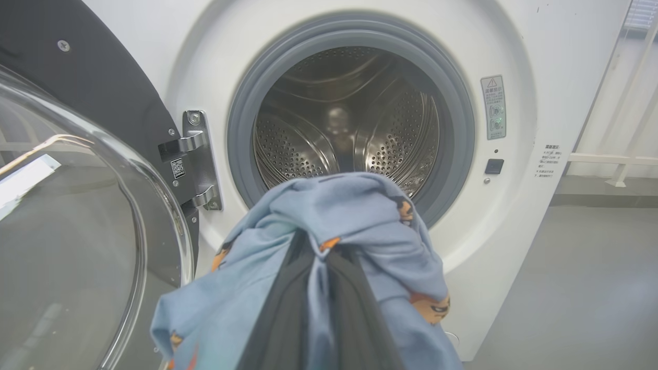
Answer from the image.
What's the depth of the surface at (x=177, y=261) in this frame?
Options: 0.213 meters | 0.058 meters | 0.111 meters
0.213 meters
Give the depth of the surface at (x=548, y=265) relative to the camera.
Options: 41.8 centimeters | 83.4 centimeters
83.4 centimeters
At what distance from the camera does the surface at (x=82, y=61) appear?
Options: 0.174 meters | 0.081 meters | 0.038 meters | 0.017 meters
0.174 meters
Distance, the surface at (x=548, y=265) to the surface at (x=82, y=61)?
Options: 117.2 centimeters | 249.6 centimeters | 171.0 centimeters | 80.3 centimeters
117.2 centimeters
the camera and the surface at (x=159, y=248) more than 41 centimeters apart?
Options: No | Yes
No
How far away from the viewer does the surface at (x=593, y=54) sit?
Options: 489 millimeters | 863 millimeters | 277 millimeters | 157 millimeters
277 millimeters
